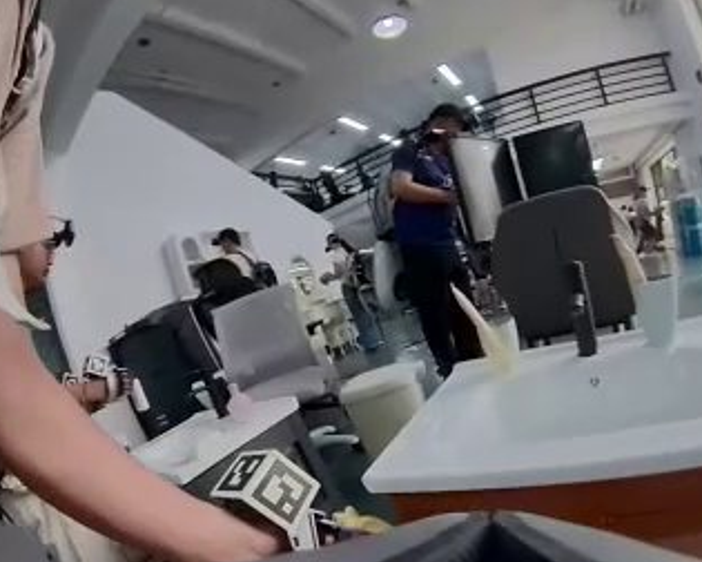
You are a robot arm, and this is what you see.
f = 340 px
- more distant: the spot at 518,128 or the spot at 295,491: spot at 518,128
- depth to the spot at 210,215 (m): 4.05
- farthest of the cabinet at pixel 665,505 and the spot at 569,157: spot at 569,157
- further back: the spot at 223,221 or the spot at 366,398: spot at 223,221
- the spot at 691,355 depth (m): 0.32
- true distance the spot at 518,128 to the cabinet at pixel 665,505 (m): 6.53
